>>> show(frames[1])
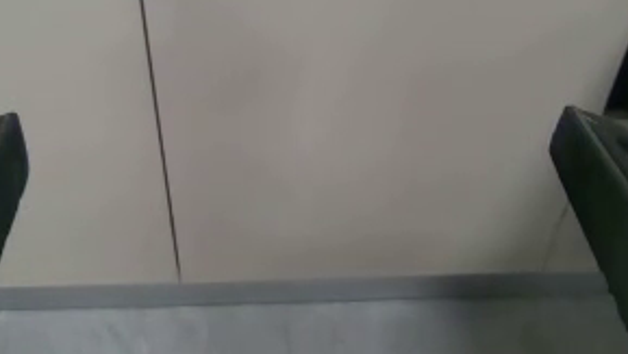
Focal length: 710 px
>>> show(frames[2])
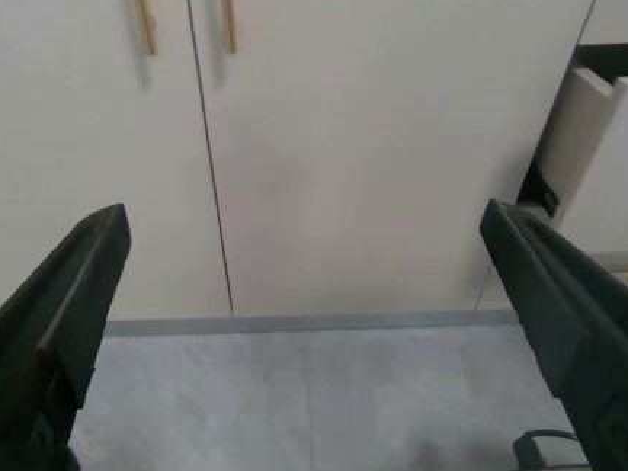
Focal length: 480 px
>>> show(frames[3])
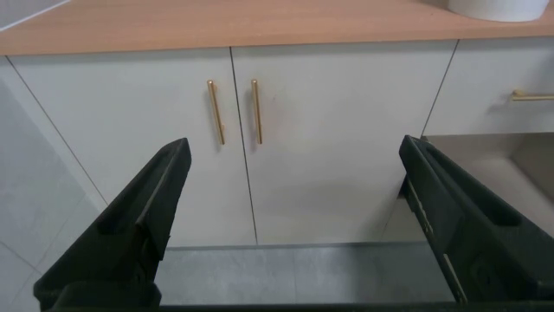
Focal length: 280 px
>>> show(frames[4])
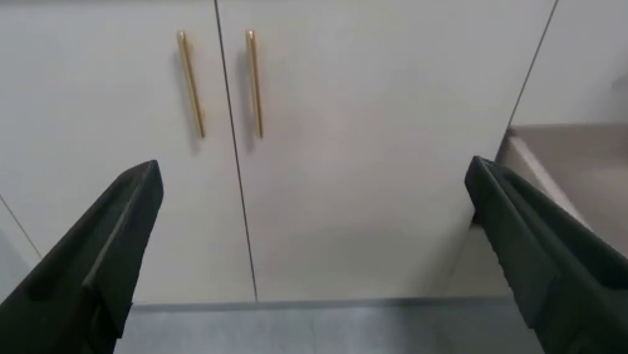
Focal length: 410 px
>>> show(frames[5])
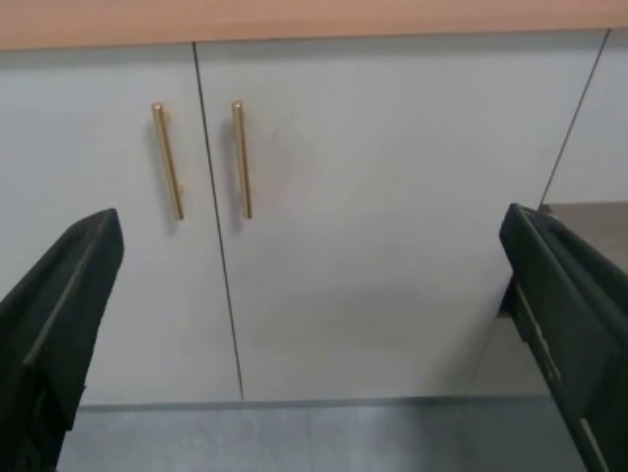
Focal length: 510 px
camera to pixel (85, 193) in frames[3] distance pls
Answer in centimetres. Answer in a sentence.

Pixel (85, 193) in frames[3] has a depth from the camera of 69.5 cm.

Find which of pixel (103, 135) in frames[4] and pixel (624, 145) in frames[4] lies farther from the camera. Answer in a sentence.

Of pixel (103, 135) in frames[4] and pixel (624, 145) in frames[4], the one with the larger depth is pixel (624, 145) in frames[4].

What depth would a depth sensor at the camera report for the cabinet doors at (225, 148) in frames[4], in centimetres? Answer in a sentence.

In camera coordinates, the cabinet doors at (225, 148) in frames[4] has a depth of 58.8 cm.

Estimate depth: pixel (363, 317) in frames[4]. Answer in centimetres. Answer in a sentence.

Measured from the camera, pixel (363, 317) in frames[4] is 94.1 cm away.

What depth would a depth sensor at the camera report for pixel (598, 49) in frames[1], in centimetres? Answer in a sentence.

The depth of pixel (598, 49) in frames[1] is 60.8 cm.

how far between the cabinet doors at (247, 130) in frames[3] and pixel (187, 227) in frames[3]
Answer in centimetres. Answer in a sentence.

In the real scene, the cabinet doors at (247, 130) in frames[3] and pixel (187, 227) in frames[3] are separated by 40.2 cm, point to point.

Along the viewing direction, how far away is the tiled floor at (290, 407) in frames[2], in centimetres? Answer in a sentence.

Looking through the camera, the tiled floor at (290, 407) in frames[2] is about 76.1 cm away.

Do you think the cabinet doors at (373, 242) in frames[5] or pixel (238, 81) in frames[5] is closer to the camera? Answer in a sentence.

Checking the cabinet doors at (373, 242) in frames[5] against pixel (238, 81) in frames[5], the one with less depth is pixel (238, 81) in frames[5].

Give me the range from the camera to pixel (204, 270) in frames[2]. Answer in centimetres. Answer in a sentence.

The camera's distance to pixel (204, 270) in frames[2] comes out to 68.0 cm.

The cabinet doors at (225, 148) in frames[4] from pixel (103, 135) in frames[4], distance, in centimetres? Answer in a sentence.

The direct distance between the cabinet doors at (225, 148) in frames[4] and pixel (103, 135) in frames[4] works out to 17.1 cm.

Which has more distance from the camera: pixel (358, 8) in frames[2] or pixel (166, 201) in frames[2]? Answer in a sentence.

Of pixel (166, 201) in frames[2] and pixel (358, 8) in frames[2], the one with the larger depth is pixel (166, 201) in frames[2].

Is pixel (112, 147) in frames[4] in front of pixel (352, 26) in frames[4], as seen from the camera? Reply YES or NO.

NO

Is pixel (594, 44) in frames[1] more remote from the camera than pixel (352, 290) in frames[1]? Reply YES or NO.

NO

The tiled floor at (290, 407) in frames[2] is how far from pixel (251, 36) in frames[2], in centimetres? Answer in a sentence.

In the real scene, pixel (251, 36) in frames[2] and the tiled floor at (290, 407) in frames[2] are separated by 56.0 cm, point to point.

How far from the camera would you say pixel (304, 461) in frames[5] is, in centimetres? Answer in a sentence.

From where the picture was taken, pixel (304, 461) in frames[5] is about 91.7 cm away.

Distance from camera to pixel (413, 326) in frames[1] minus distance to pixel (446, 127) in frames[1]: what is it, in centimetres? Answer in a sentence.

Seen from the camera, pixel (413, 326) in frames[1] lies further off than pixel (446, 127) in frames[1] by about 20.5 cm.

